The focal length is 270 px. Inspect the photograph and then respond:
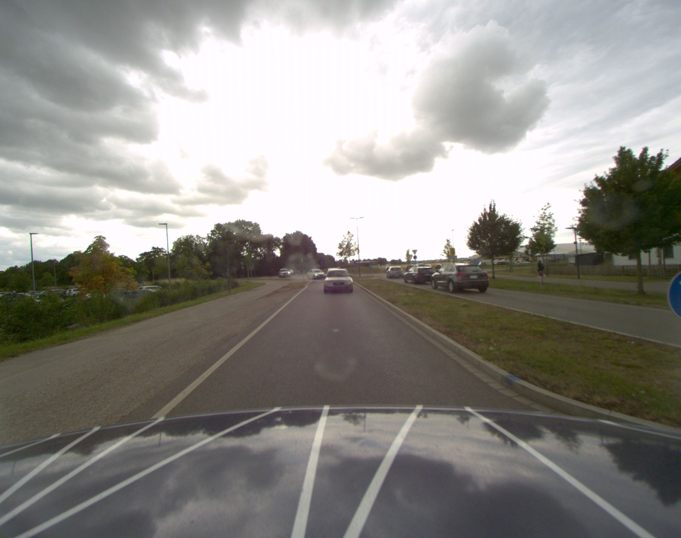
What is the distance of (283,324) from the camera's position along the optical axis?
8.17 metres

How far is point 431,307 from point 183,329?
8563 millimetres

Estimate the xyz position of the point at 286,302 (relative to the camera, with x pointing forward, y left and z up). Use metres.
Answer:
(13.27, 2.68, -1.62)

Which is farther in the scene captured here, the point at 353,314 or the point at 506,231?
the point at 506,231

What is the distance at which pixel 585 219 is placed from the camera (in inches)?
571

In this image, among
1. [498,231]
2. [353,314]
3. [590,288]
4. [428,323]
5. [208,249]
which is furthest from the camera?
[208,249]

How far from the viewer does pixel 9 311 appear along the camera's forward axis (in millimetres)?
9999

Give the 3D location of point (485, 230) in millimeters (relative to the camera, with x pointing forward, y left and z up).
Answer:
(25326, -12838, 3469)

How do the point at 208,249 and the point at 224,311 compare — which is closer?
the point at 224,311

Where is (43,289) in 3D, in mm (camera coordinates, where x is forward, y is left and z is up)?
(60256, 69033, -4768)

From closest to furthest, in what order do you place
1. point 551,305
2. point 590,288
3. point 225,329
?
1. point 225,329
2. point 551,305
3. point 590,288

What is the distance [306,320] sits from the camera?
28.4 feet

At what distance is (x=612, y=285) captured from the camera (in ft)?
59.5

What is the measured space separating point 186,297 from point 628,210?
85.3ft

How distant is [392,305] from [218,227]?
72988 millimetres

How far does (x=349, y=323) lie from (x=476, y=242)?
826 inches

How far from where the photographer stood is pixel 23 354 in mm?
6225

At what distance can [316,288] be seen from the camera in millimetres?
21539

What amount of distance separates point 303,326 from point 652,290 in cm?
1908

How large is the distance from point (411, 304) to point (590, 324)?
493cm

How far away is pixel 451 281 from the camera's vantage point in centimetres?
1507

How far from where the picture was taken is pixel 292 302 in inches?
512

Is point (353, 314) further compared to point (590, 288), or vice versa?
point (590, 288)
